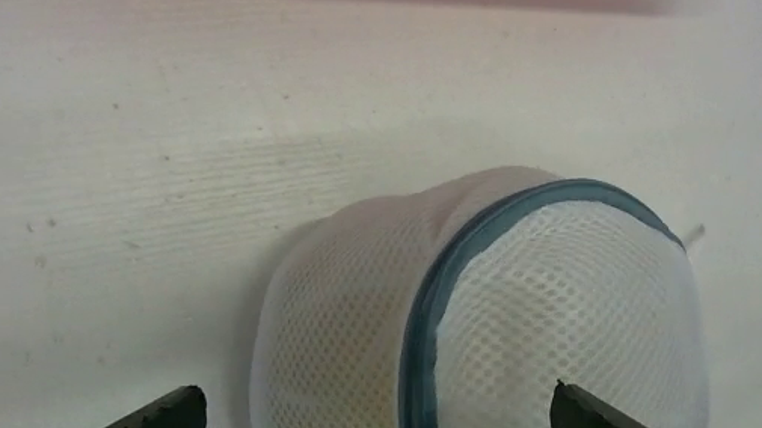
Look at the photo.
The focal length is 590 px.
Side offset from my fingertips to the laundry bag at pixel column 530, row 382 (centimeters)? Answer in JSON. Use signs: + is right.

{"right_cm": 4.1}

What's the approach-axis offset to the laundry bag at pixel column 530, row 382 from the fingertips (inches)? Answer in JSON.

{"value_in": 0.6}

